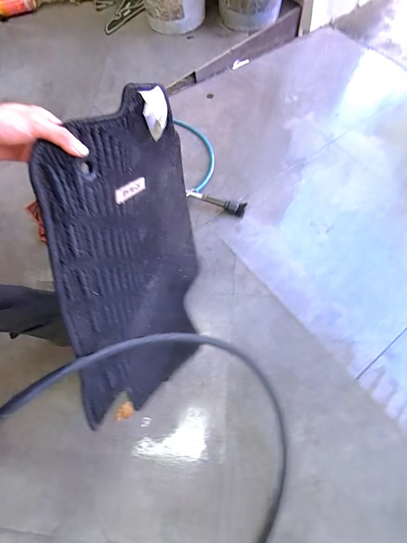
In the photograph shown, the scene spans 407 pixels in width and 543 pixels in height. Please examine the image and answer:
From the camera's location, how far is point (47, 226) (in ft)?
1.19

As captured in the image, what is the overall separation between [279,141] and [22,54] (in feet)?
4.58

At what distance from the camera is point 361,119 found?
3.777ft

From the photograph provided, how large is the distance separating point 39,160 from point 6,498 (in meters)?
0.83

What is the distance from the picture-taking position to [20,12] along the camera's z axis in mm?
1469

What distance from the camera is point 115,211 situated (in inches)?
18.45

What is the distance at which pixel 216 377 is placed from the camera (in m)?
0.77

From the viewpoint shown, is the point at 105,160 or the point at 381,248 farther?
the point at 381,248

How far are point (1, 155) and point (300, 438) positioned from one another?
79.6 cm

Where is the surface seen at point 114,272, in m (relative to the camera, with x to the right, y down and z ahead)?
(-0.148, 0.002, 0.493)

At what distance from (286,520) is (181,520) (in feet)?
0.77

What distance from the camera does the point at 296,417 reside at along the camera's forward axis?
0.72 metres

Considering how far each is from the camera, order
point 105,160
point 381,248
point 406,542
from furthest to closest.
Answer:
point 381,248, point 406,542, point 105,160

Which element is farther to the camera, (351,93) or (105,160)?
(351,93)

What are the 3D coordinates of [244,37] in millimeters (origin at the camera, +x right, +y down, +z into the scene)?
(182, -1037, 1304)

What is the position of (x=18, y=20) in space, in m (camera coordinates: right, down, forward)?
(-0.919, -1.247, 1.464)

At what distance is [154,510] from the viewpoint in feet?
2.25

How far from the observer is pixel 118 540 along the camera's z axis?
2.189 feet

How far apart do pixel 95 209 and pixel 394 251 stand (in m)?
0.88

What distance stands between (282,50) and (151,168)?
3.978ft

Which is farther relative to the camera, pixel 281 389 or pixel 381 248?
pixel 381 248

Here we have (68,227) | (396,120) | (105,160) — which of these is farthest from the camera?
(396,120)

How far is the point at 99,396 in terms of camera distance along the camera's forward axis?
0.50 m
